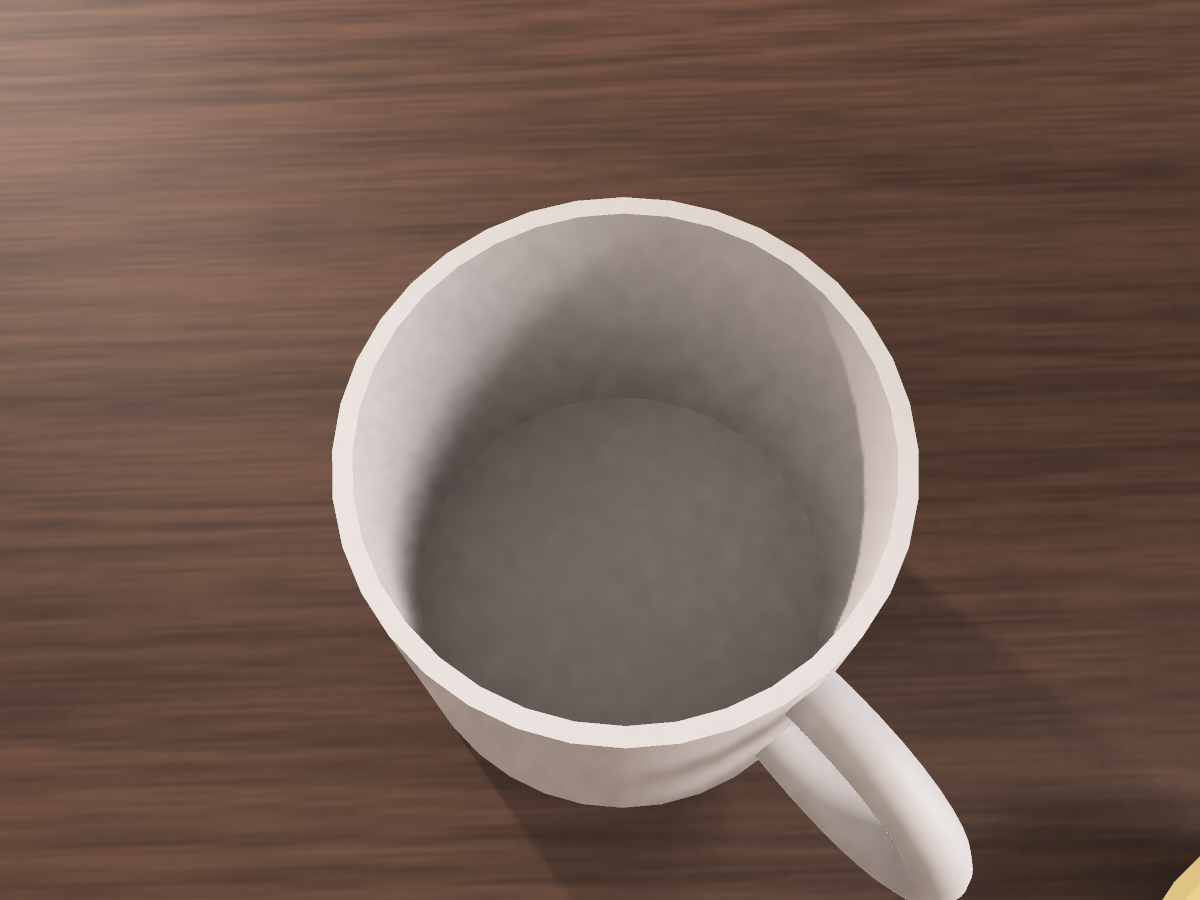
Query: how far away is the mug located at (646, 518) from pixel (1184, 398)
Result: approximately 4.7 inches
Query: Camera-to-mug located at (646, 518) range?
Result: approximately 10.5 inches
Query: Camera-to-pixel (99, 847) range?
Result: approximately 9.8 inches
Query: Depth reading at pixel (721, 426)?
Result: approximately 10.8 inches
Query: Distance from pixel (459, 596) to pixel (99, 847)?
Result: approximately 3.2 inches
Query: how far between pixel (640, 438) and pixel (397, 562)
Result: approximately 2.5 inches
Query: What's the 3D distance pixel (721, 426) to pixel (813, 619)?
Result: approximately 1.8 inches
